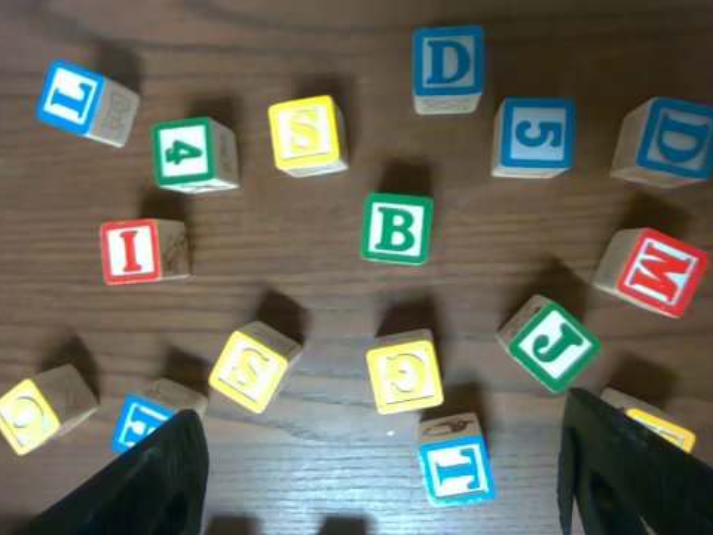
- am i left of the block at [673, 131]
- yes
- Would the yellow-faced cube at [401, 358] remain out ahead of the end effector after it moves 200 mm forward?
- no
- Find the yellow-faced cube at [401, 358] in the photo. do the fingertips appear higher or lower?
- lower
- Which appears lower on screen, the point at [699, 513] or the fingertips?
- the point at [699, 513]
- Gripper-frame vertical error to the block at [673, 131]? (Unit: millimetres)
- 39 mm up
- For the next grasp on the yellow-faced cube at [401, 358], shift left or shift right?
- right
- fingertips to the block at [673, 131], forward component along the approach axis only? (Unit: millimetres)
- 135 mm
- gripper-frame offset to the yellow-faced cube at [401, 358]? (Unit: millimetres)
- 14 mm right, 57 mm down, 109 mm forward
